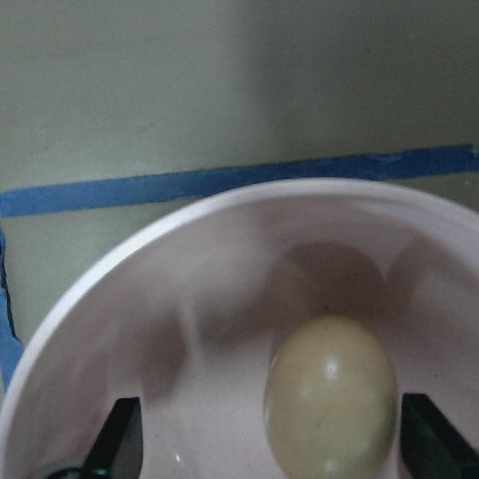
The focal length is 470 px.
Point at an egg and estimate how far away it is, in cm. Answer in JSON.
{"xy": [331, 389], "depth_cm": 14.1}
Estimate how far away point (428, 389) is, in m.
0.160
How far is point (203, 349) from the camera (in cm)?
16.5
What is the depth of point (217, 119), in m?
0.162
